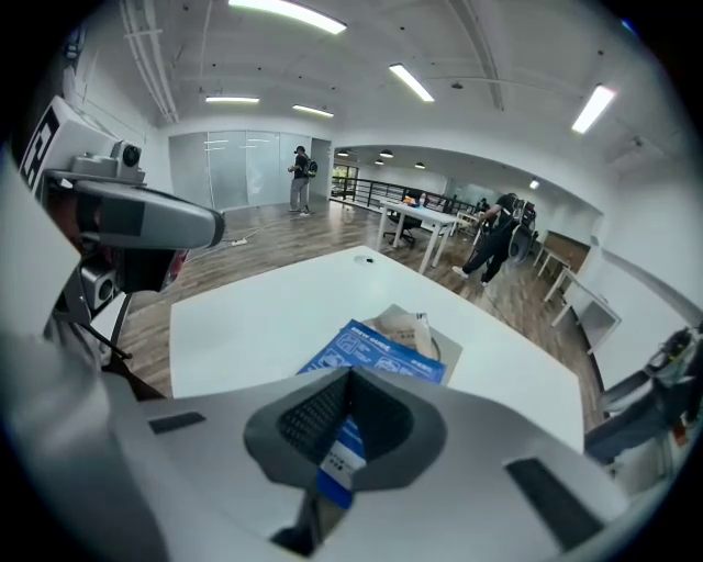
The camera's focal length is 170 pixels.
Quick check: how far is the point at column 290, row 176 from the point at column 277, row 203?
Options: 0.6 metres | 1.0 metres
1.0 metres

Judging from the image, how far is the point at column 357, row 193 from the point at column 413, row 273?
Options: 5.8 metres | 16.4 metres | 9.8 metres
5.8 metres

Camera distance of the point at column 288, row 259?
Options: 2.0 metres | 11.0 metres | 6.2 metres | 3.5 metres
2.0 metres

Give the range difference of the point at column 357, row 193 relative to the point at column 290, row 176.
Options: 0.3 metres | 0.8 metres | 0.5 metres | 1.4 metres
0.8 metres

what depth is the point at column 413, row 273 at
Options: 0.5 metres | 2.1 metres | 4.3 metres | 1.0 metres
0.5 metres

